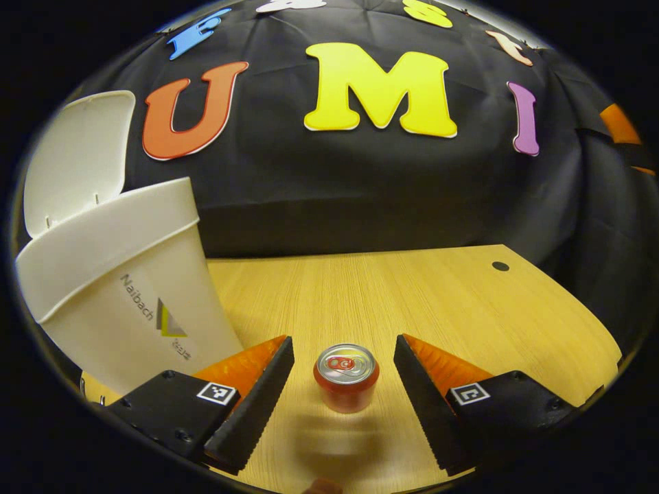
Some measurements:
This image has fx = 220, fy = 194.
range the surface at (436,172) to the surface at (378,145) = 15.3cm.
3D dist the surface at (241,154) to the surface at (324,413) = 52.6cm.
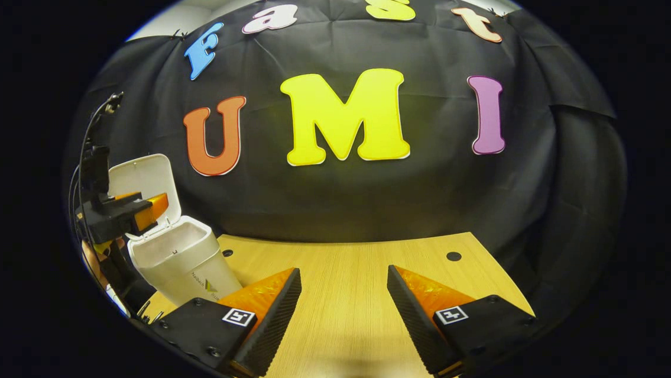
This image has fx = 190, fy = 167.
range the surface at (218,252) to the surface at (383,78) = 66.2cm.
3D dist the surface at (389,226) to the surface at (291,244) = 39.7cm.
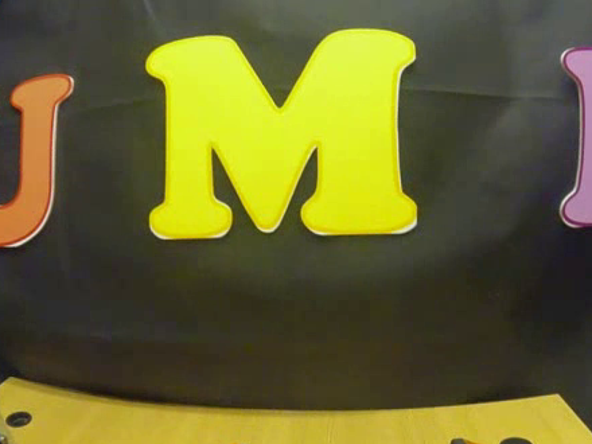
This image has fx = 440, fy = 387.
range the surface at (252,265) to the surface at (365,256) = 16.1cm.
3D dist the surface at (51,195) to the surface at (171,54) = 30.8cm.
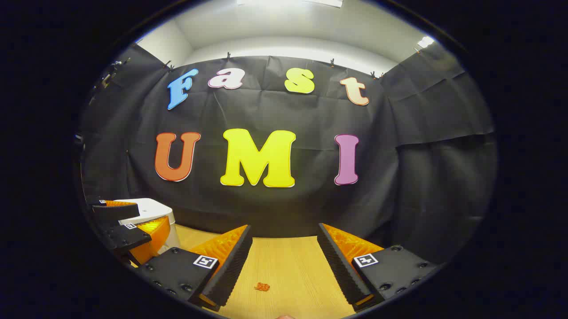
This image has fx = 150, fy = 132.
range the surface at (364,144) to the surface at (317,202) = 49.0cm.
3D dist the surface at (167,161) to the surface at (317,172) = 87.7cm.
